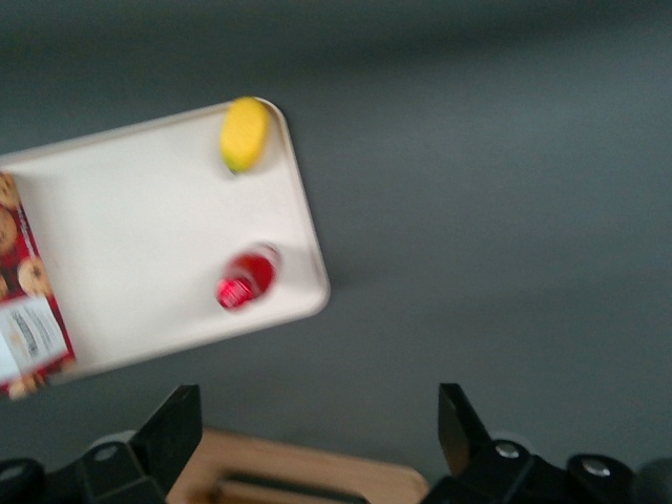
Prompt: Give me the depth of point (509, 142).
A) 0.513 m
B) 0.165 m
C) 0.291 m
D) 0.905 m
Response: A

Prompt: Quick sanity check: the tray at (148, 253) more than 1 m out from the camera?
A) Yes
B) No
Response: B

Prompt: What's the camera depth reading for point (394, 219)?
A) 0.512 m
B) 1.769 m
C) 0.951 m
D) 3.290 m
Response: A

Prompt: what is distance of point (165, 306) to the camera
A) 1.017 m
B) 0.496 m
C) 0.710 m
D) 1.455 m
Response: B

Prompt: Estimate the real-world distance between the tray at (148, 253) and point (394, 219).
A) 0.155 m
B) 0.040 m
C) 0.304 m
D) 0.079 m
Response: C

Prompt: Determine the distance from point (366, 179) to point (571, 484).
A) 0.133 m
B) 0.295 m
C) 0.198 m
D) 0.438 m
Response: D

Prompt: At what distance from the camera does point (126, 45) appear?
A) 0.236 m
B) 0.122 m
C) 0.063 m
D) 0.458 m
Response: D

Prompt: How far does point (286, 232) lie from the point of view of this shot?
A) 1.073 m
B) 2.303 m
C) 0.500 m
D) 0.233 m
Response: C

